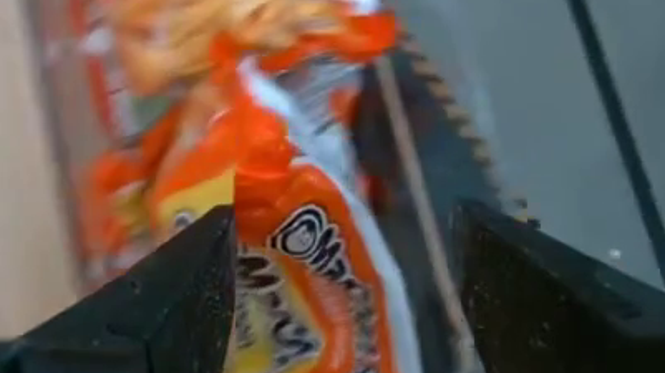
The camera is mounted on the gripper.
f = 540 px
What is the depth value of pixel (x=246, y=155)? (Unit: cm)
About 16 centimeters
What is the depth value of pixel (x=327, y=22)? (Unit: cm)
About 19 centimeters
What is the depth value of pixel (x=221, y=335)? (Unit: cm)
About 9 centimeters
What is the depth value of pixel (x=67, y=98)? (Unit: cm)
About 24 centimeters
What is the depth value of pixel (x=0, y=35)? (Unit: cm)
About 23 centimeters
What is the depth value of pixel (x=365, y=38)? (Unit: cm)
About 20 centimeters
